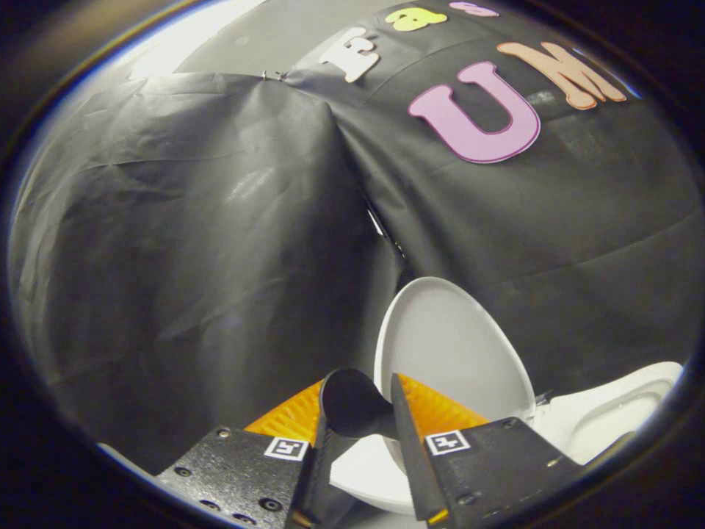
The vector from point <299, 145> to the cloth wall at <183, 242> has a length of 426 millimeters.
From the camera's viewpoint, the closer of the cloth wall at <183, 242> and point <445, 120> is the cloth wall at <183, 242>.
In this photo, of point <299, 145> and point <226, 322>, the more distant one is point <299, 145>.
